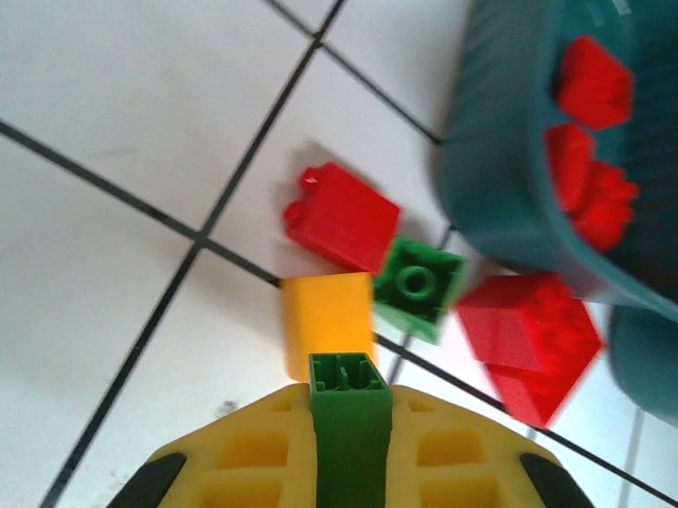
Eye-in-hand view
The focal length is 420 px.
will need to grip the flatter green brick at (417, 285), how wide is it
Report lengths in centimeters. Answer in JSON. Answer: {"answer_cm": 3}
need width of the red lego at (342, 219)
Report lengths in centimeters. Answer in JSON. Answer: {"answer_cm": 4}
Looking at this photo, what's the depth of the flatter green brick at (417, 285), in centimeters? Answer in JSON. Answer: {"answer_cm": 17}
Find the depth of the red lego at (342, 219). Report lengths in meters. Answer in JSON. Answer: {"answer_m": 0.16}
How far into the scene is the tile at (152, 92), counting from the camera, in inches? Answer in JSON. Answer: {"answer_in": 6}
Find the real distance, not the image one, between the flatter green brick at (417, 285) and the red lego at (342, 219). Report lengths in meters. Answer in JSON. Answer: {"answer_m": 0.04}
